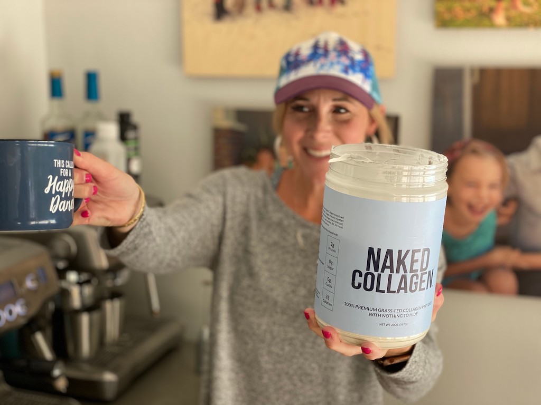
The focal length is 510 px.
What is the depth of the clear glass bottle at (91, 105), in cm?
134.1
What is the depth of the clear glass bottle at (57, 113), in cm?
130.6
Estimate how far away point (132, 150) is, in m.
1.271
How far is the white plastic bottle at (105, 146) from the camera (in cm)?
122.2
